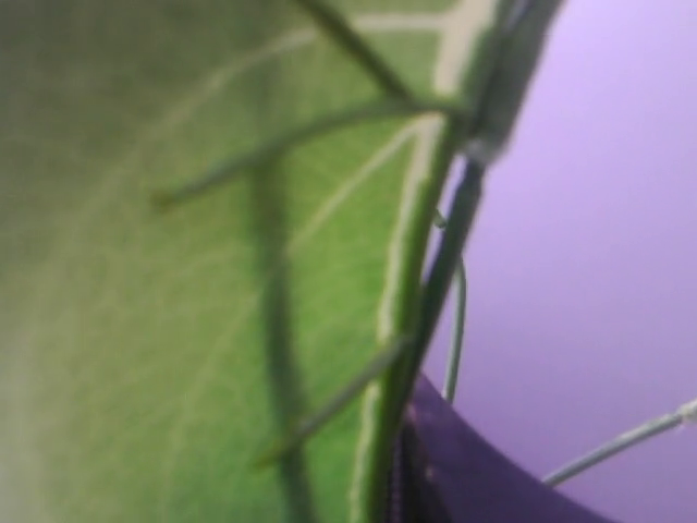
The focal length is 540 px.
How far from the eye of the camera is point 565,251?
0.563 metres

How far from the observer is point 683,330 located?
19.61 inches

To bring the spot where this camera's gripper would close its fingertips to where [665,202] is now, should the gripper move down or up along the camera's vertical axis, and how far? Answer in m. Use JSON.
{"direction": "up", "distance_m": 0.065}

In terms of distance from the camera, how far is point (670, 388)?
1.669 ft

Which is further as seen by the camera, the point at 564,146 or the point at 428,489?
the point at 564,146

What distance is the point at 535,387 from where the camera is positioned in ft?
1.962

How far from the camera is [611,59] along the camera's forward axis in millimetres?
516

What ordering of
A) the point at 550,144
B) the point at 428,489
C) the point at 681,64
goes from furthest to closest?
the point at 550,144, the point at 681,64, the point at 428,489

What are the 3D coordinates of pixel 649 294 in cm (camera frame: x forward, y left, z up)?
(51.5, -28.7, -5.4)

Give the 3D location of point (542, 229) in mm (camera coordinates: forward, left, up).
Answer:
(577, -210, 9)

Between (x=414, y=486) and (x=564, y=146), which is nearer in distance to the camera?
(x=414, y=486)

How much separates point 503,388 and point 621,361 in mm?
135

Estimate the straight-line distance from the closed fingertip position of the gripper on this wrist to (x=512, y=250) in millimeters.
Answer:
517

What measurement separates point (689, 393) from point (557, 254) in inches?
6.79

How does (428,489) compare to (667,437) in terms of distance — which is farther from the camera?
(667,437)

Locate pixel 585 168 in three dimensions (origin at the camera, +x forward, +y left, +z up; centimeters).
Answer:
(54.2, -23.9, 7.0)

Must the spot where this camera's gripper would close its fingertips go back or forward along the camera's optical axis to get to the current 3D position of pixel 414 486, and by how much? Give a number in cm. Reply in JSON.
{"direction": "back", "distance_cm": 5.3}

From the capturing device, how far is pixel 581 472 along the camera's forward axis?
57.3 centimetres

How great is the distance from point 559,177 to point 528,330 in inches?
6.74

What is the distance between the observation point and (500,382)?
0.626 meters

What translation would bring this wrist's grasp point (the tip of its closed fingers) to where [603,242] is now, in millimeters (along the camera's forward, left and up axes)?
(417, -255, 28)

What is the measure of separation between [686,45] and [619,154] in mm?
106

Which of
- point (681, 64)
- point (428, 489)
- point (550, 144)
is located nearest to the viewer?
point (428, 489)

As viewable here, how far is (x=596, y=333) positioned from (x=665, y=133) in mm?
204

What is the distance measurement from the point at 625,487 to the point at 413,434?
0.579m

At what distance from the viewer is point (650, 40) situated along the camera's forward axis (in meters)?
0.491

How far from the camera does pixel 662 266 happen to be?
1.658 feet
